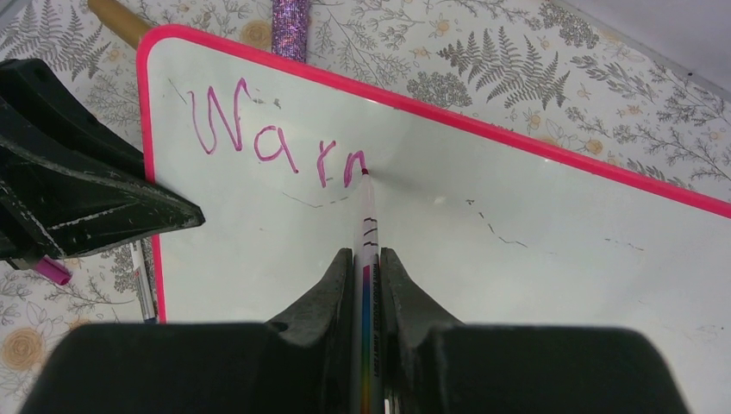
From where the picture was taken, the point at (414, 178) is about 18.9 centimeters away.
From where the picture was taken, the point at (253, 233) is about 23.2 centimeters away.
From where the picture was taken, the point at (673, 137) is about 42.6 centimeters away.
